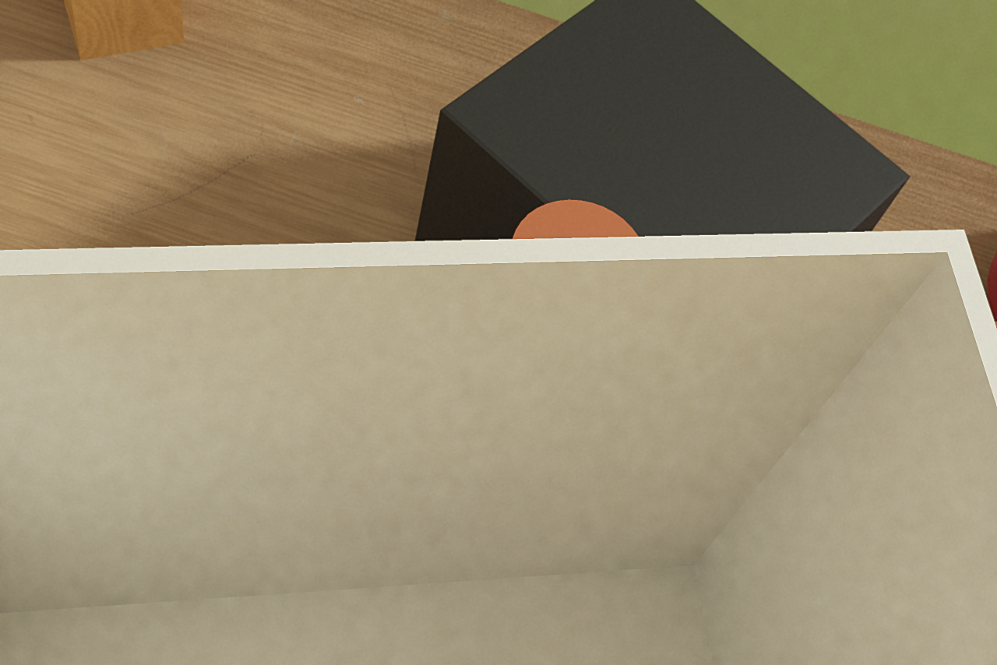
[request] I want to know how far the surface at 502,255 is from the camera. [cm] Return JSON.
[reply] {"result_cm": 24.0}
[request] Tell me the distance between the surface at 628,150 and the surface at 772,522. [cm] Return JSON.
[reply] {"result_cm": 10.2}
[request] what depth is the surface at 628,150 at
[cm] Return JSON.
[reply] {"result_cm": 36.6}
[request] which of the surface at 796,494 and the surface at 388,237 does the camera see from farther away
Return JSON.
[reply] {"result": "surface at 388,237"}
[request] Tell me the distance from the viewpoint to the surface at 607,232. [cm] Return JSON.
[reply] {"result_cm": 30.8}
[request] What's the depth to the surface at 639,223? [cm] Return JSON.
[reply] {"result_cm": 35.5}
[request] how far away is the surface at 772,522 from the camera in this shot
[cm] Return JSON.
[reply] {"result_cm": 34.1}
